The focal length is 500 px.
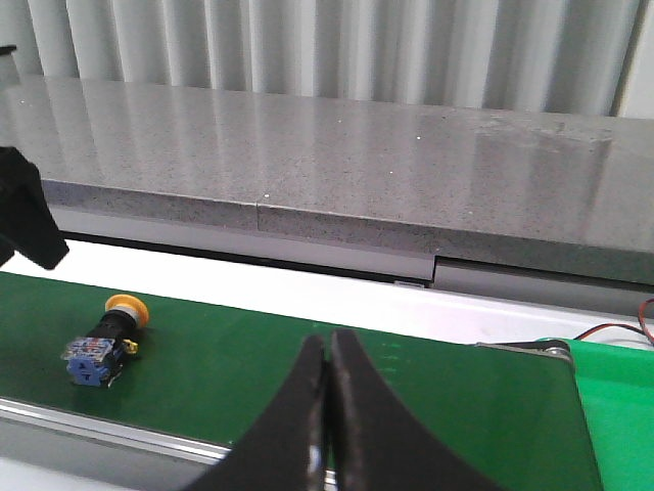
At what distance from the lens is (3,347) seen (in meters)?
0.39

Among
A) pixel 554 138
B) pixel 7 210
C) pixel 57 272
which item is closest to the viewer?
pixel 7 210

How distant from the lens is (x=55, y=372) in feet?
1.20

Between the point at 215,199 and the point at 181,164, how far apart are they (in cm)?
13.1

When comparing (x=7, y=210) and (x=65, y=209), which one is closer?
(x=7, y=210)

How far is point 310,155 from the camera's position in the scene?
73.5 cm

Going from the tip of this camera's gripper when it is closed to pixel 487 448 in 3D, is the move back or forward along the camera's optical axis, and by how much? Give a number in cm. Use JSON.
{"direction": "forward", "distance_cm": 21.0}

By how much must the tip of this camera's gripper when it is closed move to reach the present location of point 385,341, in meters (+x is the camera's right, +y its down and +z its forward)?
(0.045, 0.057, 0.301)

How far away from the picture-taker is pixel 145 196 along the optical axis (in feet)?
2.03

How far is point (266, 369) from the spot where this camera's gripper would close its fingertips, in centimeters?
27.6

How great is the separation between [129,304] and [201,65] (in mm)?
751

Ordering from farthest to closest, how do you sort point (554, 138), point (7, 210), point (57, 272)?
point (554, 138) > point (57, 272) > point (7, 210)

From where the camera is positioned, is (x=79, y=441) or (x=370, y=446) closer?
(x=370, y=446)

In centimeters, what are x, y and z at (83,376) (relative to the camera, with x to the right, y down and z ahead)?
(-17.5, 10.0, 35.7)

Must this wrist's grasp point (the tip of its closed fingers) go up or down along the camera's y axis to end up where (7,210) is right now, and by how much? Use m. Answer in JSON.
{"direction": "up", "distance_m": 0.048}

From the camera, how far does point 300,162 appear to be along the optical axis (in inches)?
28.10

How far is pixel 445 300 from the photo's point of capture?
0.57 m

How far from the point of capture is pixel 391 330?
1.725 feet

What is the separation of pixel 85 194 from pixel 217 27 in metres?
0.51

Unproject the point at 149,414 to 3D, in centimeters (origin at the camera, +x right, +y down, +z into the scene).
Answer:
(-12.1, 12.0, 33.6)

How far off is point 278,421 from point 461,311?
507 millimetres

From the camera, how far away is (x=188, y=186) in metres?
0.63

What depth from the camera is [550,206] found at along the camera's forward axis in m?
0.60

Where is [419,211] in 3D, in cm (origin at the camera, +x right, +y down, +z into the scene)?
(10.4, -2.8, 58.7)

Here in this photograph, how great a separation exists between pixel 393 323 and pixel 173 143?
1.476 ft

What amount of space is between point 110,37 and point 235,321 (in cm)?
88.8

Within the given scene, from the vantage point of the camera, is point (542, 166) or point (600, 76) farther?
point (600, 76)
